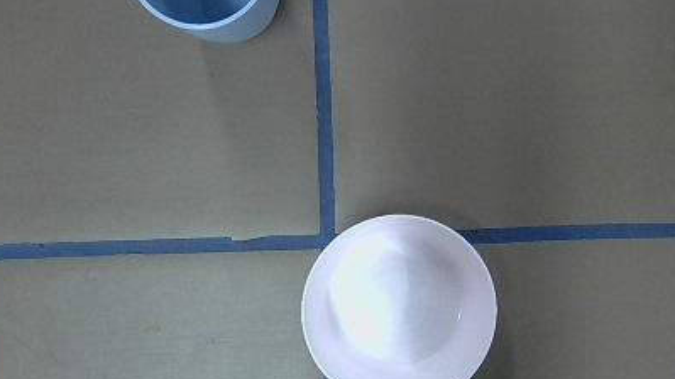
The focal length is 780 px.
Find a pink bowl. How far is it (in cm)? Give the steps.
Position in the image: (400, 312)
Endpoints: (301, 312), (498, 312)
Apparent size = 498 - 301 = 197 px
True size ~ 12.1 cm
Distance = focal length * true size / apparent size = 780 * 12.1 / 197 = 47.9 cm
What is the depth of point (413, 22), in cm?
51.2
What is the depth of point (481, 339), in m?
0.48
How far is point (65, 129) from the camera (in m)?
0.51
